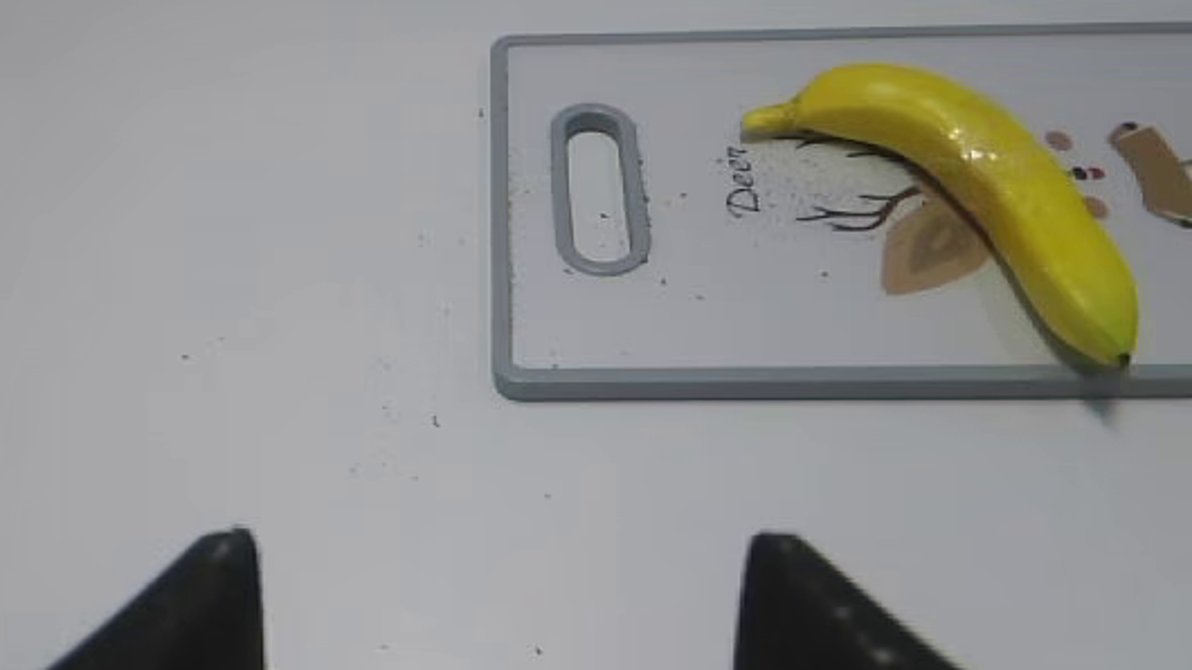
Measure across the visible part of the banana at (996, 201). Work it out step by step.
True size ≈ 15.8 cm
Edges: (812, 82), (1137, 293)
Size in pixels = √((1137 − 812)² + (293 − 82)²) = 387 px
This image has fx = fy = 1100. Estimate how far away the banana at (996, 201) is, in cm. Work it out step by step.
Distance = focal length × true size / size in pixels = 1100 × 15.8 / 387 = 44.9 cm
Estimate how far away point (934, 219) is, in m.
0.467
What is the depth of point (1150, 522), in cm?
37.9
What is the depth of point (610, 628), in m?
0.359
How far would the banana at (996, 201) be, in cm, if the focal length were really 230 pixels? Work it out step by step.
Distance = focal length × true size / size in pixels = 230 × 15.8 / 387 = 9.4 cm
